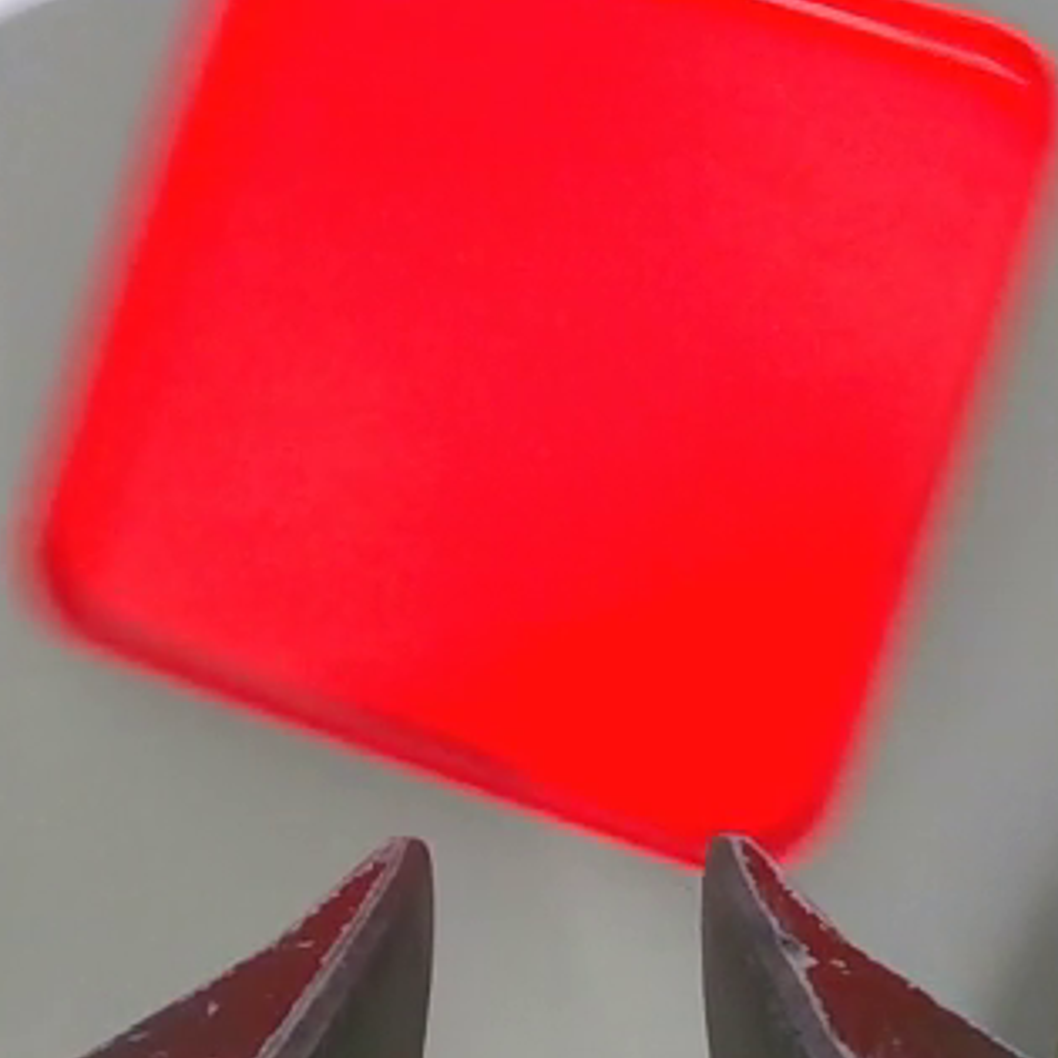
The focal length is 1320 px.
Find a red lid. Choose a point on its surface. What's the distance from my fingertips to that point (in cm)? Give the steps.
Where the fingertips would meet: at (564, 865), depth ≈ 14.9 cm
Red lid: at (518, 421), depth ≈ 28.1 cm
Forward = object depth − fingertip depth = 28.1 − 14.9 = 13.2 cm
Right of the fingertips ≈ -1.3 cm
Down from the fingertips ≈ -7.7 cm
Distance = √(forward² + right² + down²) = √(13.2² + (-1.3)² + (-7.7)²) = 15.3 cm
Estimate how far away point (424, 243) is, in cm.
28.4
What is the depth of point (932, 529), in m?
0.273
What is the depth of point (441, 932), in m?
0.280
